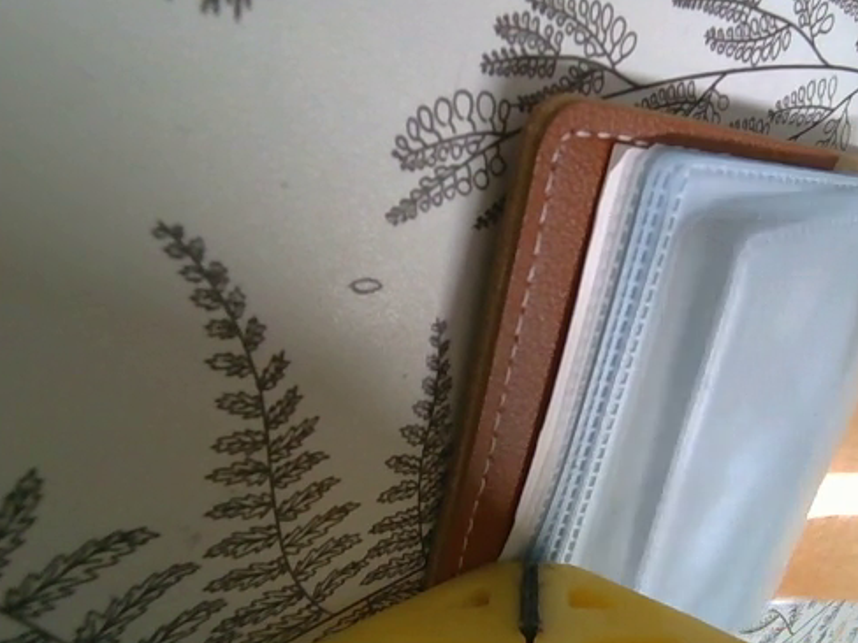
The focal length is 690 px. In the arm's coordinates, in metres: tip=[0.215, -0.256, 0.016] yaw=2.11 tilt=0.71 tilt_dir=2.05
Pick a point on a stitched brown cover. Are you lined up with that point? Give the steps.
Stitched brown cover: at (512, 346)
Going straight down, the gripper lands at: (504, 577)
Error right in the picture ≈ -0.002 m
Error up in the picture ≈ 0.040 m
Picture right, in the arm's axes = (cos(yaw), sin(yaw)) = (cos(2.11), sin(2.11)) = (-0.513, 0.858)
Picture up, in the arm's axes = (-sin(yaw), cos(yaw)) = (-0.858, -0.513)
Move = error right * picture right + error up * picture up = -0.002 * (-0.513, 0.858) + 0.040 * (-0.858, -0.513) = (-0.033, -0.022) m
Target = tip + move = (0.215, -0.256) + (-0.033, -0.022) = (0.182, -0.278) m
Length of the move = sqrt((-0.033)^2 + (-0.022)^2) = 0.040 m
Lined up (within 0.02 m)? 0.040 >= 0.02, so no
